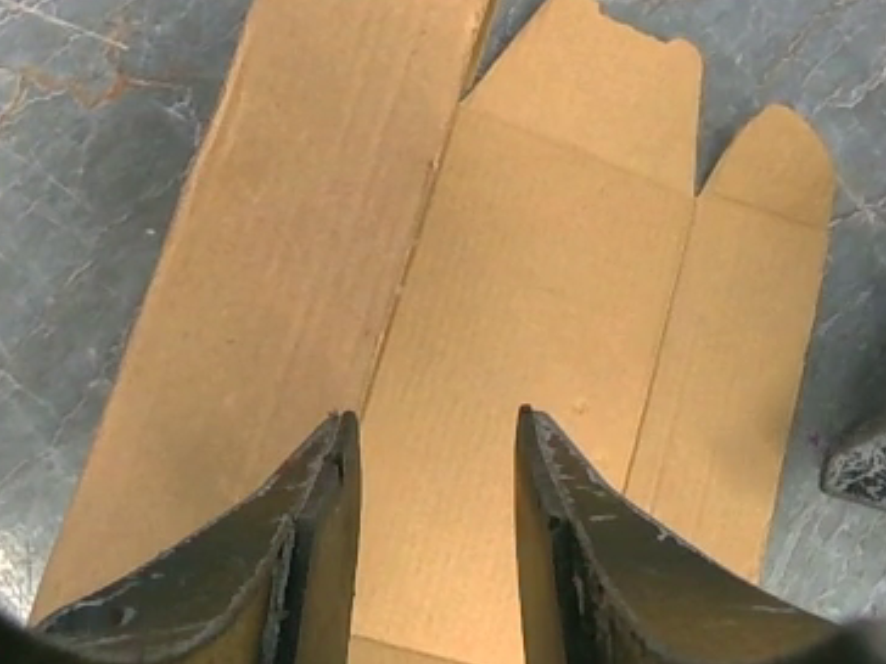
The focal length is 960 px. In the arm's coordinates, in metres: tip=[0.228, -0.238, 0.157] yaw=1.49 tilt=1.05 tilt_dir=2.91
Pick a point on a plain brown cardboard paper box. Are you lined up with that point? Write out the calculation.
Plain brown cardboard paper box: pixel (344, 271)
Where the gripper would land if lowered vertically: (322, 458)
Gap right in the image ≈ -0.008 m (as if seen from straight overhead; perspective puts the point's pixel right of the landing spot)
Gap up in the image ≈ 0.036 m
Image right, in the arm's axes = (cos(yaw), sin(yaw)) = (cos(1.49), sin(1.49)) = (0.081, 0.997)
Image up, in the arm's axes = (-sin(yaw), cos(yaw)) = (-0.997, 0.081)
Move = gap right × image right + gap up × image up = -0.008 × (0.081, 0.997) + 0.036 × (-0.997, 0.081) = (-0.037, -0.005) m
New position = tip + move = (0.228, -0.238) + (-0.037, -0.005) = (0.191, -0.243) m
Distance to move = √((-0.037)² + (-0.005)²) = 0.037 m
Lined up (within 0.02 m)? 0.037 ≥ 0.02, so no
